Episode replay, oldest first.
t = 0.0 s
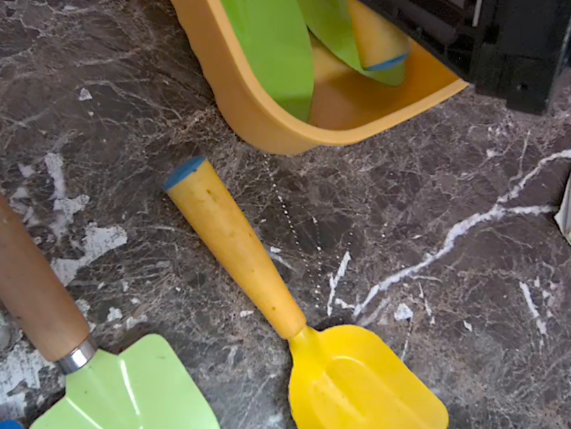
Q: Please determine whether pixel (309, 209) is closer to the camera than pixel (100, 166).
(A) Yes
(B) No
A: (B)
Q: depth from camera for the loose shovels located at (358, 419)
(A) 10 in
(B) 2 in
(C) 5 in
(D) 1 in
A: (A)
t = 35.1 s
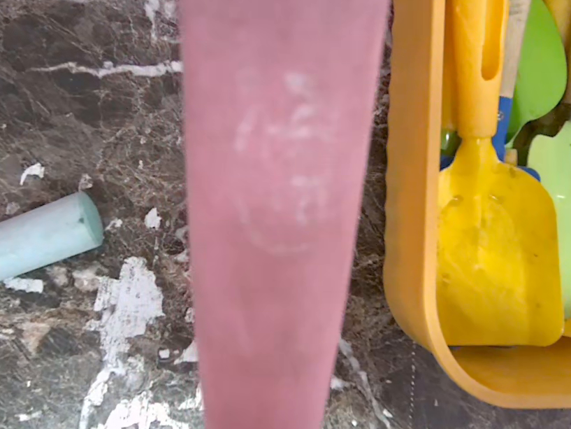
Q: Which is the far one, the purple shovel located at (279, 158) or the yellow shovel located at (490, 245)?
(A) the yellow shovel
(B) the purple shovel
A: (A)
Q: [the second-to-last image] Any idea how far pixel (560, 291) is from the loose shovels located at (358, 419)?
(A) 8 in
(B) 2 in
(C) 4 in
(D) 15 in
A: (A)
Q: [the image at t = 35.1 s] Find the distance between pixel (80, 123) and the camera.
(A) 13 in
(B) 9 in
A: (B)
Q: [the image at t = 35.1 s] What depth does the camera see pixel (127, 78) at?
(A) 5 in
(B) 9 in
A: (B)
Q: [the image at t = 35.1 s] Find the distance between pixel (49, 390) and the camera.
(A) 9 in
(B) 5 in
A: (A)
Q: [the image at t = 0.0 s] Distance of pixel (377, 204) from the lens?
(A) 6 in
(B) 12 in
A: (B)
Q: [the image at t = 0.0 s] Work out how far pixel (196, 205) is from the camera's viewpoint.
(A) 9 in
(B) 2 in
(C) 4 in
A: (A)
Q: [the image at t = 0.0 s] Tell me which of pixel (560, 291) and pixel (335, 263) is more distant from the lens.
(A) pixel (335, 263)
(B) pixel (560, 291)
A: (B)
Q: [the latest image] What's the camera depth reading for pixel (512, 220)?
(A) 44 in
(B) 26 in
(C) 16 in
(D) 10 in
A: (D)
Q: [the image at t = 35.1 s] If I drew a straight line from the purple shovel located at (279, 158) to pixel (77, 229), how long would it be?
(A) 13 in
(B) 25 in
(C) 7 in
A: (C)
